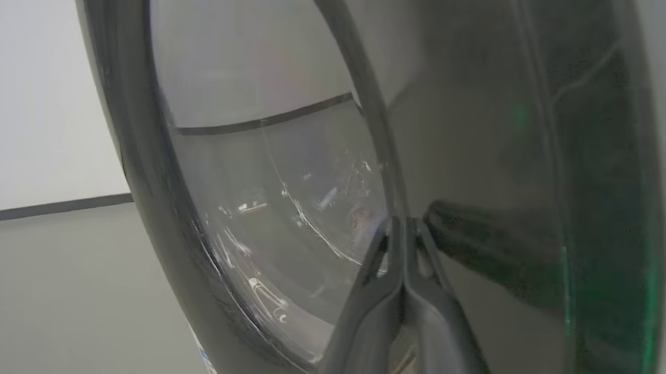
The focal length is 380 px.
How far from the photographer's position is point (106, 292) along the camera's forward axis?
96.9cm

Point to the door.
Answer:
(515, 83)

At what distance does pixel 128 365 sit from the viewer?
75.0 cm

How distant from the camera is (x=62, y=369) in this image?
2.491ft

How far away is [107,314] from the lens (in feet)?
2.933
